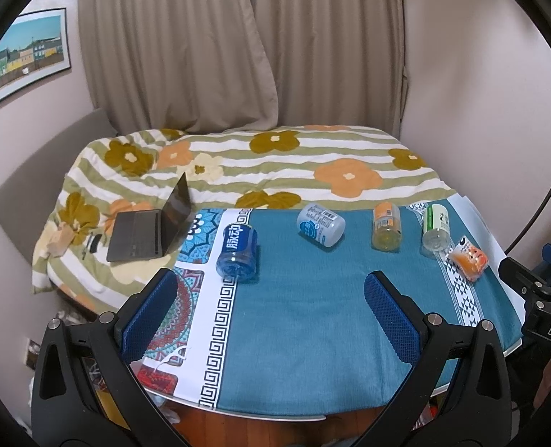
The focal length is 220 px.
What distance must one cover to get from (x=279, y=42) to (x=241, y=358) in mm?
1450

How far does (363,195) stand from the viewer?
792mm

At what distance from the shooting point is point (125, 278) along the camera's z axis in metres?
0.584

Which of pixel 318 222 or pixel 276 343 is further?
pixel 318 222

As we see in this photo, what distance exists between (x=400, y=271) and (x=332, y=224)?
0.514 feet

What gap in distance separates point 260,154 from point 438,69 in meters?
1.104

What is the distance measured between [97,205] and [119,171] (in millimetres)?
235

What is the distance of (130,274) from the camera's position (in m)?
0.591

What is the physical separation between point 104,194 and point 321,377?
1059 millimetres

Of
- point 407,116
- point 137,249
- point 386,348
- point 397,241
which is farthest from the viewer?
point 407,116

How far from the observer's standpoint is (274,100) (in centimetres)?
113.1

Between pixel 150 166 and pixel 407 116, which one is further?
pixel 407 116

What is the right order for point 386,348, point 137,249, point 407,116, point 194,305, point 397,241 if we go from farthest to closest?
point 407,116 → point 137,249 → point 397,241 → point 194,305 → point 386,348

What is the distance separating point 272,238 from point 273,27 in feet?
4.034

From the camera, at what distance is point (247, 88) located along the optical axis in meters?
1.143

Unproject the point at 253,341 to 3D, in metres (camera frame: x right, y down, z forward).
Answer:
(-0.031, 0.174, 0.291)

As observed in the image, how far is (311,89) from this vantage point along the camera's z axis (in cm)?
123.0

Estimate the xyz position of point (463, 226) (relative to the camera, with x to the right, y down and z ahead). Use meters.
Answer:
(0.463, 0.017, 0.403)

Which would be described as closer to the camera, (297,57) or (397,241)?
(397,241)

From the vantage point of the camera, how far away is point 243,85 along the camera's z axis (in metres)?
1.128

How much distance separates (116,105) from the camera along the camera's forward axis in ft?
3.552

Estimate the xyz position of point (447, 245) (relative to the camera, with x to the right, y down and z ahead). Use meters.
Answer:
(0.338, 0.051, 0.338)

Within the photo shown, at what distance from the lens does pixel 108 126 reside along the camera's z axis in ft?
3.701
